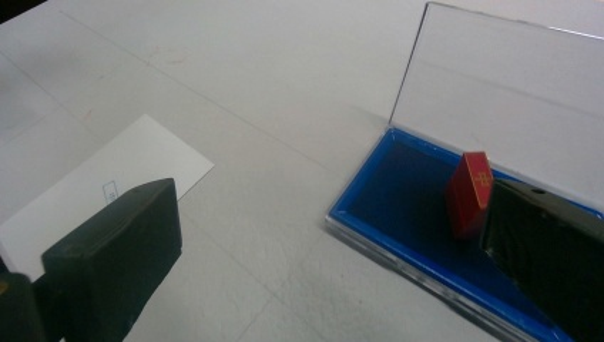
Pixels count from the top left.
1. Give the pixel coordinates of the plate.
no plate in this image
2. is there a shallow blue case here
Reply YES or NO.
YES
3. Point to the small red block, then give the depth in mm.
[470, 194], 157 millimeters
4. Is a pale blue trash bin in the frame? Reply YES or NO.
NO
